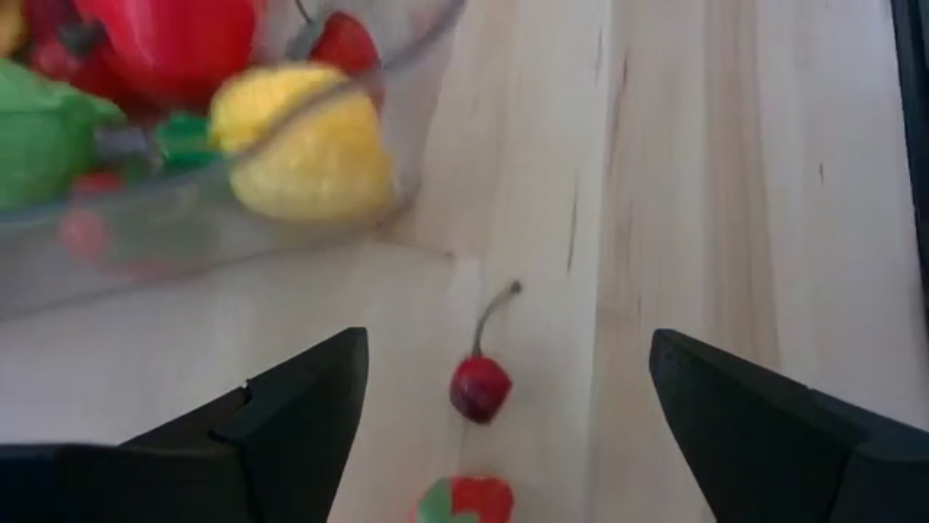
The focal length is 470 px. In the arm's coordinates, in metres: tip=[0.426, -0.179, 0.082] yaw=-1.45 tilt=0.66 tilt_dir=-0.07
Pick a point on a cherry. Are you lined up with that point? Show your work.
Cherry: pixel (482, 385)
Spot straight below the gripper: (479, 366)
Offset right in the image ≈ 0.001 m
Offset up in the image ≈ -0.006 m
Image right, in the arm's axes = (cos(yaw), sin(yaw)) = (cos(-1.45), sin(-1.45)) = (0.121, -0.993)
Image up, in the arm's axes = (-sin(yaw), cos(yaw)) = (0.993, 0.121)
Move = offset right * image right + offset up * image up = 0.001 * (0.121, -0.993) + (-0.006) * (0.993, 0.121) = (-0.006, -0.002) m
Goal = tip + move = (0.426, -0.179) + (-0.006, -0.002) = (0.420, -0.181) m
Distance to move = sqrt((-0.006)^2 + (-0.002)^2) = 0.006 m
Lined up (within 0.02 m)? 0.006 < 0.02, so yes
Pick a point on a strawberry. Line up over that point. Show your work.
Strawberry: pixel (468, 500)
Spot straight below the gripper: (479, 366)
Offset right in the image ≈ -0.003 m
Offset up in the image ≈ -0.041 m
Image right, in the arm's axes = (cos(yaw), sin(yaw)) = (cos(-1.45), sin(-1.45)) = (0.121, -0.993)
Image up, in the arm's axes = (-sin(yaw), cos(yaw)) = (0.993, 0.121)
Move = offset right * image right + offset up * image up = -0.003 * (0.121, -0.993) + (-0.041) * (0.993, 0.121) = (-0.041, -0.002) m
Goal = tip + move = (0.426, -0.179) + (-0.041, -0.002) = (0.385, -0.181) m
Distance to move = sqrt((-0.041)^2 + (-0.002)^2) = 0.041 m
Lined up already (within 0.02 m)? 0.041 >= 0.02, so no
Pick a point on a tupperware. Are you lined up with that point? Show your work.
Tupperware: pixel (218, 254)
Spot straight below the gripper: (479, 366)
Offset right in the image ≈ -0.094 m
Offset up in the image ≈ 0.041 m
Image right, in the arm's axes = (cos(yaw), sin(yaw)) = (cos(-1.45), sin(-1.45)) = (0.121, -0.993)
Image up, in the arm's axes = (-sin(yaw), cos(yaw)) = (0.993, 0.121)
Move = offset right * image right + offset up * image up = -0.094 * (0.121, -0.993) + 0.041 * (0.993, 0.121) = (0.029, 0.098) m
Goal = tip + move = (0.426, -0.179) + (0.029, 0.098) = (0.455, -0.081) m
Distance to move = sqrt(0.029^2 + 0.098^2) = 0.102 m
Lined up (within 0.02 m)? 0.102 >= 0.02, so no
